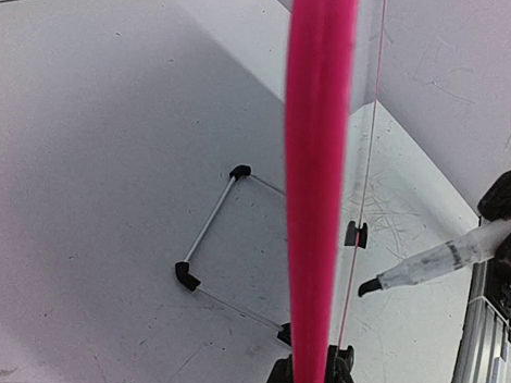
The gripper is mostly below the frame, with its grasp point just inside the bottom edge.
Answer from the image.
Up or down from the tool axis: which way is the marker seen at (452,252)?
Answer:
up
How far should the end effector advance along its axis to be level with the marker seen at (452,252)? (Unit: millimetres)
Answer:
17 millimetres
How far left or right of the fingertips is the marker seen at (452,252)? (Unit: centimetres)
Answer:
3.9 centimetres right
